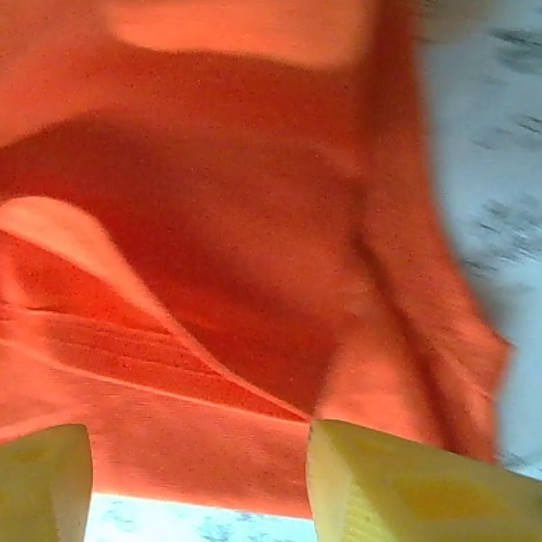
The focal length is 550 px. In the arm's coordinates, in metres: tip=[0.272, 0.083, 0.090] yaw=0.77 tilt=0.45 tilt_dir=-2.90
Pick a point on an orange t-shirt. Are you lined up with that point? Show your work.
Orange t-shirt: at (83, 159)
Spot straight below the gripper: (281, 330)
Gap right in the image ≈ -0.061 m
Gap up in the image ≈ 0.044 m
Image right, in the arm's axes = (cos(yaw), sin(yaw)) = (cos(0.77), sin(0.77)) = (0.718, 0.696)
Image up, in the arm's axes = (-sin(yaw), cos(yaw)) = (-0.696, 0.718)
Move = gap right × image right + gap up × image up = -0.061 × (0.718, 0.696) + 0.044 × (-0.696, 0.718) = (-0.074, -0.011) m
New position = tip + move = (0.272, 0.083) + (-0.074, -0.011) = (0.198, 0.072) m
Distance to move = √((-0.074)² + (-0.011)²) = 0.075 m
Lined up (within 0.02 m)? 0.075 ≥ 0.02, so no
